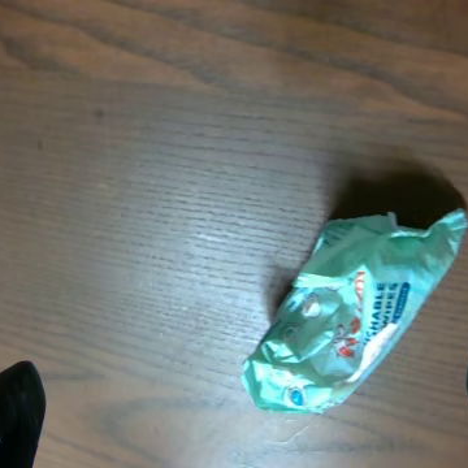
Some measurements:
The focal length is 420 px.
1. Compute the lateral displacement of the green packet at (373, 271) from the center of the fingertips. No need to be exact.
5 centimeters right
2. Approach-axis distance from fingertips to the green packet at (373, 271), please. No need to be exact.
6 centimeters
